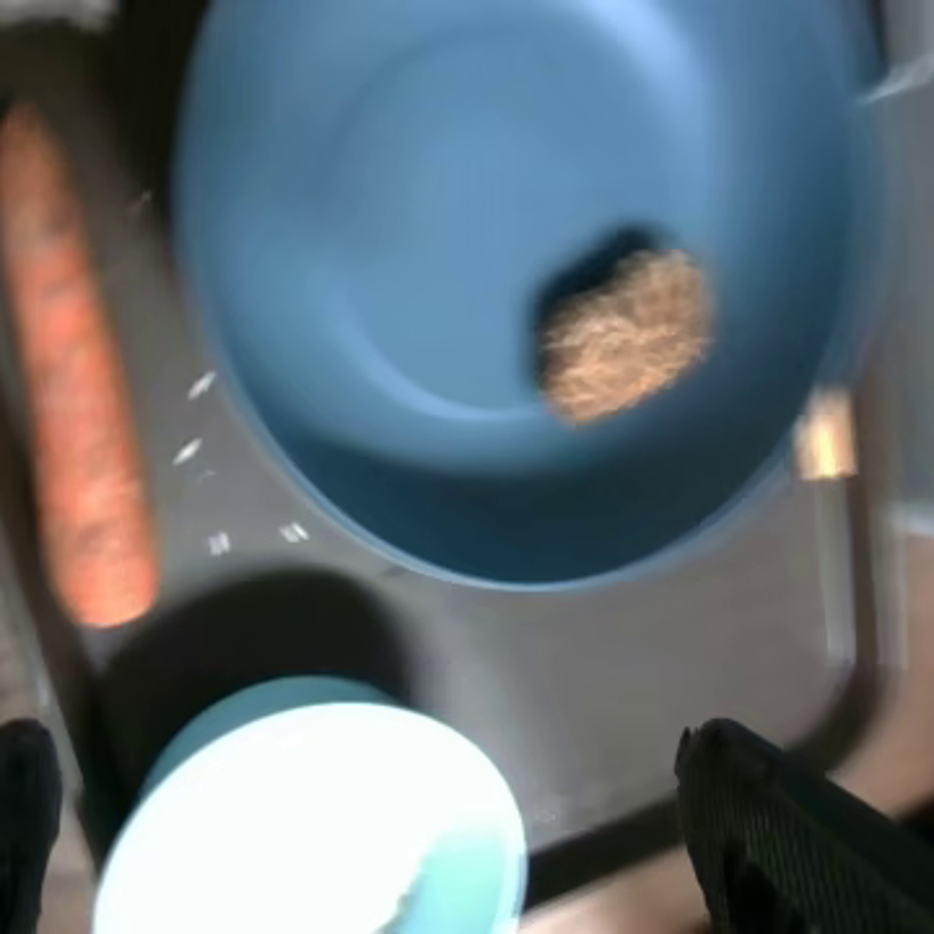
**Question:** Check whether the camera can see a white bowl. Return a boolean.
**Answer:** True

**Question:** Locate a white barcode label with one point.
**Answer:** There isn't a white barcode label in this view.

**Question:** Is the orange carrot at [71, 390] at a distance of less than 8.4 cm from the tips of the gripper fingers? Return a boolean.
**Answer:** False

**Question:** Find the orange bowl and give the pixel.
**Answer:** I can't see the orange bowl here.

